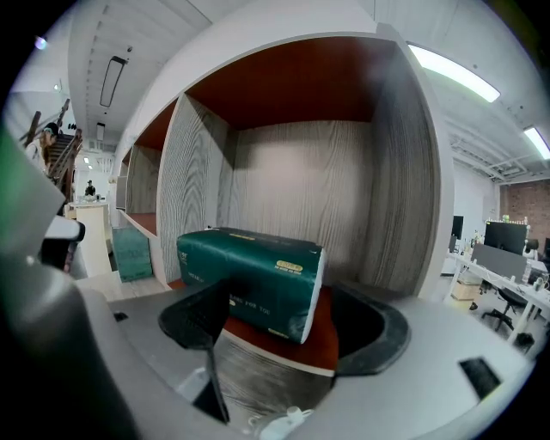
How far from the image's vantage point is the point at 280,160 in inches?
7.94

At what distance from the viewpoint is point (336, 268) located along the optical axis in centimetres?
17.6

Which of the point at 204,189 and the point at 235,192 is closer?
the point at 204,189

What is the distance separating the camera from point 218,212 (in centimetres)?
22.7

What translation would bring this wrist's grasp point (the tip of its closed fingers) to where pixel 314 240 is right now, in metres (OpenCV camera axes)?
(0.063, -0.021, 0.080)

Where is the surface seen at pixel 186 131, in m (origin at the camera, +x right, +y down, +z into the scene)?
(-0.124, -0.121, 0.138)

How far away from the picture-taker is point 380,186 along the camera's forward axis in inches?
4.83

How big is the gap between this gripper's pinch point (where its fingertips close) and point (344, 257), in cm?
12.2

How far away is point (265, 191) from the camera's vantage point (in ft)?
0.706

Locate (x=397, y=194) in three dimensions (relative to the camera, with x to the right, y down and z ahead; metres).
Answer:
(0.099, -0.020, 0.083)

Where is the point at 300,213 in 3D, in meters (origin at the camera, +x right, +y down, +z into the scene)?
(0.035, -0.008, 0.194)

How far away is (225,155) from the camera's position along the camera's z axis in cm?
21.7

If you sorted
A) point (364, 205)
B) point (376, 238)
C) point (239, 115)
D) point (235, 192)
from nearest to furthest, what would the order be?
point (376, 238) → point (364, 205) → point (239, 115) → point (235, 192)

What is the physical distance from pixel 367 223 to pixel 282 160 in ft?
0.520

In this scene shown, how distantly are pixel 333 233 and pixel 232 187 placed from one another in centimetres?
19.8

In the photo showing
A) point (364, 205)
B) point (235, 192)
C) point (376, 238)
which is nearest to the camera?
point (376, 238)

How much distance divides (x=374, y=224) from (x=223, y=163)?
0.831 feet

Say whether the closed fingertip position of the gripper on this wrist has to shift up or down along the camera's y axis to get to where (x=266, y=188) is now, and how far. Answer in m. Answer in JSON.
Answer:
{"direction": "up", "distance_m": 0.103}

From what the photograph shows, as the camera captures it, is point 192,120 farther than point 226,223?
No

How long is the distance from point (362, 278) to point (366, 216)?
8.2 cm

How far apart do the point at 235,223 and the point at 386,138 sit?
0.261 meters

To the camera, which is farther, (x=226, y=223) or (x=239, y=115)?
(x=226, y=223)

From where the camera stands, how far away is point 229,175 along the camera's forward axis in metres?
0.237

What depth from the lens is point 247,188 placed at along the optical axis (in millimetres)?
230

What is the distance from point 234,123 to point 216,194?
0.448 ft

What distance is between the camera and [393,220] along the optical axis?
0.088 m

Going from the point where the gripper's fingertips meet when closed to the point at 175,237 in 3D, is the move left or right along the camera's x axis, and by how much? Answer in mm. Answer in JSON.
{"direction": "left", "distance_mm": 134}
